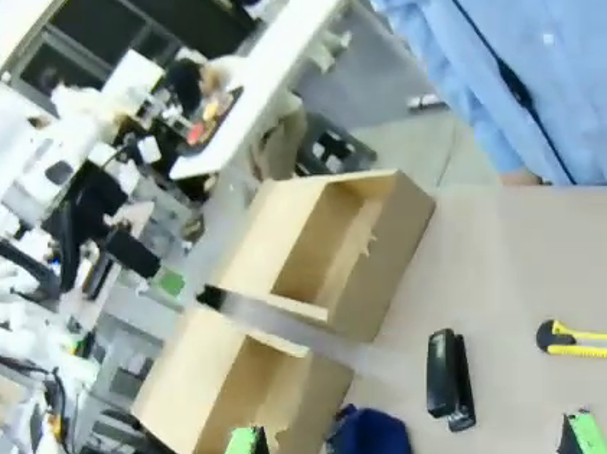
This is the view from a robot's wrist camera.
Input: With pixel columns counted from the left edge, is the stapler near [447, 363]'s column minus the centre column positive or negative?
Output: positive
Input: If a pan meant to centre the stapler went the right way but far too far, which edge of the view would the stapler drift toward, right or left?
Output: left
